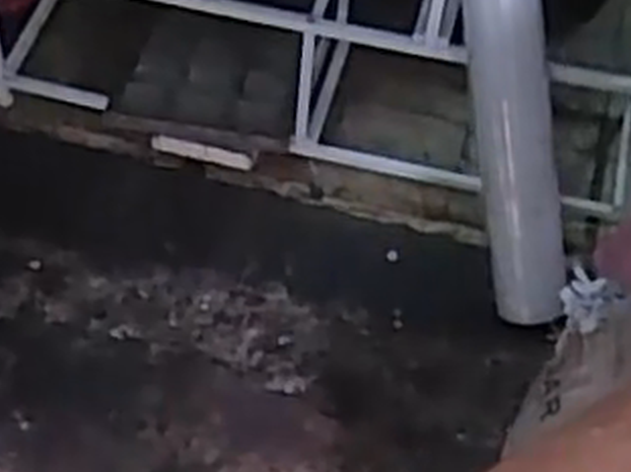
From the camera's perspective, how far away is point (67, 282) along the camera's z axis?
5.648 ft

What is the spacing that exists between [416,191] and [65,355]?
0.597m

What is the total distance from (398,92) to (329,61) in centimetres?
14.4

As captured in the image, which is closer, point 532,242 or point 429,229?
point 532,242

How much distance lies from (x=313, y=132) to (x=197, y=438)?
57.2cm

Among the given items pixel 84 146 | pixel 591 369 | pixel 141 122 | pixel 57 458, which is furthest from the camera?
pixel 84 146

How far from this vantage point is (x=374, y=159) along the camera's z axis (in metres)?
1.901

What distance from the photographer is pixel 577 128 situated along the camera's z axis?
1.992 metres

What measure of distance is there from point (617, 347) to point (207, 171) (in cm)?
75.7

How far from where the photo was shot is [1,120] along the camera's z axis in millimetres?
1917

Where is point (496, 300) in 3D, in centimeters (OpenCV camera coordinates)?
(25.0, 9.0, 169.1)

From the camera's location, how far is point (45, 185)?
1.822 meters

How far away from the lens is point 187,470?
1.538 m

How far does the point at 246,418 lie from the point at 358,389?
15.4 cm

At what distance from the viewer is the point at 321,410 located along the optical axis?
1602 millimetres

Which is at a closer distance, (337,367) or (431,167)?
(337,367)

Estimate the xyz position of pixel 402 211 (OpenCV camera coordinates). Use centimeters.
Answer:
(13.3, -3.7, 185.6)

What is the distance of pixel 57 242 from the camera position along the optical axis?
1752 millimetres

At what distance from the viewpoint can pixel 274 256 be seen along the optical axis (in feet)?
5.834

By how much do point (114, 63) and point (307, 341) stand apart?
67.7 centimetres

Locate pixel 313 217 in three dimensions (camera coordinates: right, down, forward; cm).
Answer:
(-0.4, -2.8, 183.1)

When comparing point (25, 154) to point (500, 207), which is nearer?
point (500, 207)

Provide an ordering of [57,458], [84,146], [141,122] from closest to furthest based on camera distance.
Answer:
[57,458], [141,122], [84,146]
